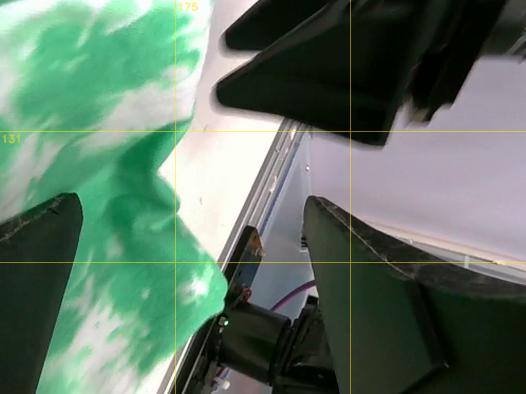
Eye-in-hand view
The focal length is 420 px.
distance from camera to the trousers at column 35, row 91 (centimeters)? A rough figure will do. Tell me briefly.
That's 11 cm.
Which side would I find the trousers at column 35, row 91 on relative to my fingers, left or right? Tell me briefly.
Left, no doubt.
